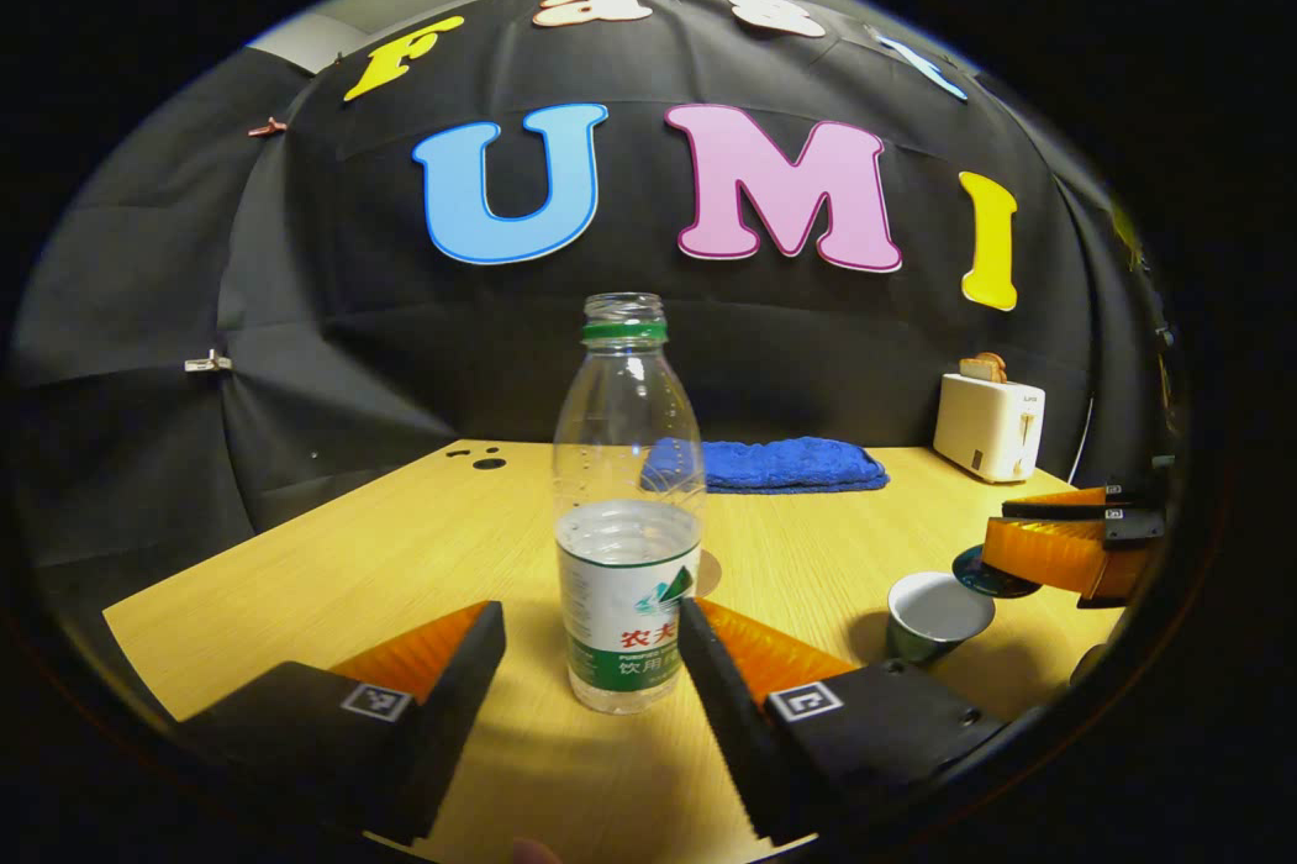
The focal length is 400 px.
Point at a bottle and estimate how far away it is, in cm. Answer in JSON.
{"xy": [627, 442], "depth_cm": 13.4}
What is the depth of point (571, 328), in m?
0.581
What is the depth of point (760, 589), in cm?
28.5
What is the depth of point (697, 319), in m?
0.542
